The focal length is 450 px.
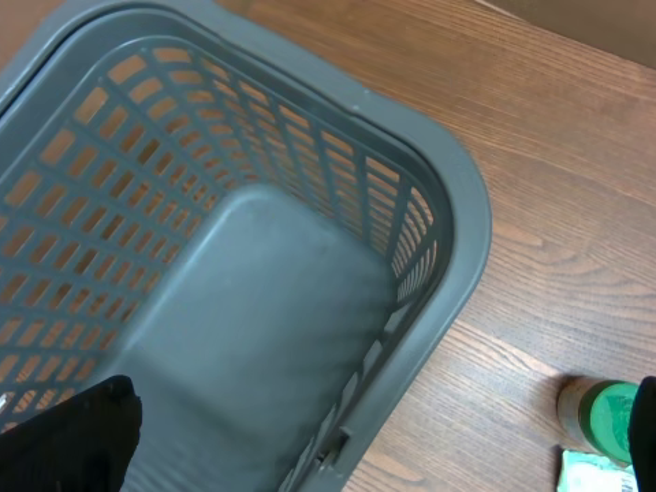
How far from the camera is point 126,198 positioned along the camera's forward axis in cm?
40.6

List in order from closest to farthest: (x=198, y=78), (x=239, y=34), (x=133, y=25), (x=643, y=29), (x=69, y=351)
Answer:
(x=239, y=34)
(x=133, y=25)
(x=198, y=78)
(x=69, y=351)
(x=643, y=29)

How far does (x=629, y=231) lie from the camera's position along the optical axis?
46.6cm

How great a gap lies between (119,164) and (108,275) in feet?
0.39

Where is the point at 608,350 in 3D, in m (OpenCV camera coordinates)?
(0.295, 0.110, 0.442)

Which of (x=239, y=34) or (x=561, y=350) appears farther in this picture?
(x=561, y=350)

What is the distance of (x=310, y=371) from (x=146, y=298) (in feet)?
0.64

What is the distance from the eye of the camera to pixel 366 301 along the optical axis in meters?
0.47

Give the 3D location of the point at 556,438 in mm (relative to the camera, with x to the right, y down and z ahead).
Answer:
(233, 196, 432)

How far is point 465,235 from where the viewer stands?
21.7 centimetres

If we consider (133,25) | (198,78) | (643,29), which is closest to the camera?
(133,25)

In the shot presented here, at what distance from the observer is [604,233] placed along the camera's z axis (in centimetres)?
47.0

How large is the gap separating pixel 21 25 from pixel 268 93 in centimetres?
57.7

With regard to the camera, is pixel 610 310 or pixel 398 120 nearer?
pixel 398 120

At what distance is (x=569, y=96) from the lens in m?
0.51

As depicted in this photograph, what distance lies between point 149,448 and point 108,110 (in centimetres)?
34.0

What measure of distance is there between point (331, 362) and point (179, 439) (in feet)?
0.58

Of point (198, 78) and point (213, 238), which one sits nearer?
point (198, 78)

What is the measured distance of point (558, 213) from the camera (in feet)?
1.59

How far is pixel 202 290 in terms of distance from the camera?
0.51 metres

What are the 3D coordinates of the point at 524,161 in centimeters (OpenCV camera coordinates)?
(23.0, -9.9, 50.4)

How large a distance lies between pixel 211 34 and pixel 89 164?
149mm

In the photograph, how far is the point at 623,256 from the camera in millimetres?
461
